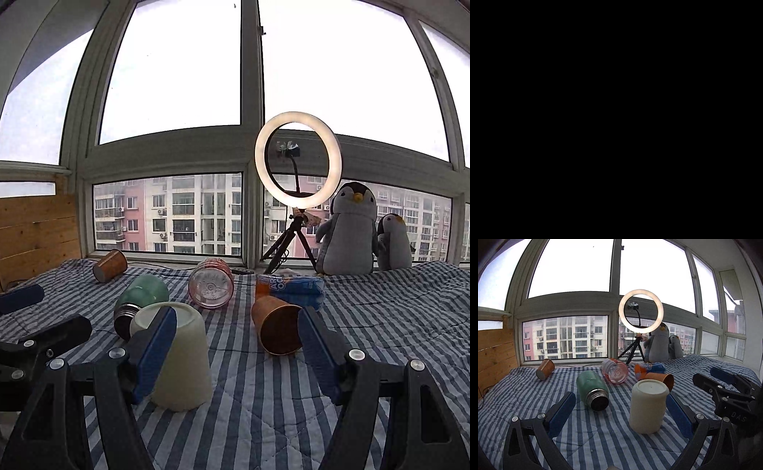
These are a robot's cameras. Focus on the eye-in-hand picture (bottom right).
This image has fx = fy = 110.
Q: Which one's further back, the blue-orange packet at (649, 368) or the spot at (621, 439)? Answer in JSON.
A: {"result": "blue-orange packet at (649, 368)"}
Q: What is the distance between the camera and the cream white cup at (647, 406) (cm)? Answer in JSON.
A: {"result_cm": 16.1}
Q: is the brown cup at (545, 370) further away than 90 cm from cam
Answer in JSON.
A: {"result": false}
Q: Tell me how far into the scene the striped blanket at (603, 438) sits, measured from the camera. Use cm. Answer in JSON.
A: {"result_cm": 16.5}
